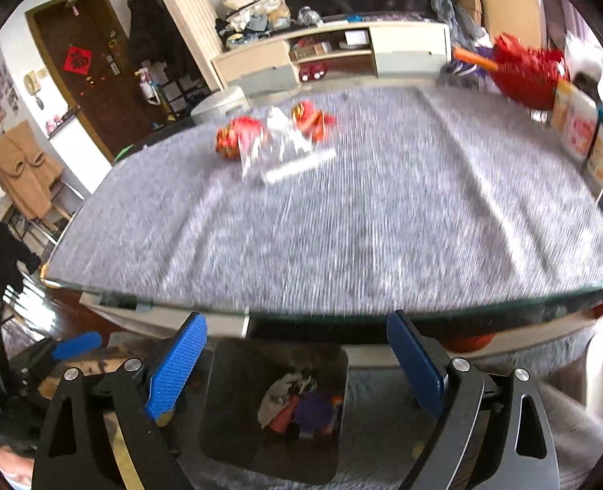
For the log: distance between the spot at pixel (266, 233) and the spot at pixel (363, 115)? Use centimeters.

23.1

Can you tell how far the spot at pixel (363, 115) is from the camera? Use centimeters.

30.8

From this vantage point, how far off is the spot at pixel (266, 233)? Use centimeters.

21.7

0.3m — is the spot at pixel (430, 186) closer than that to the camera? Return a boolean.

True

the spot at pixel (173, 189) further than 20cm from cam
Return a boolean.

True

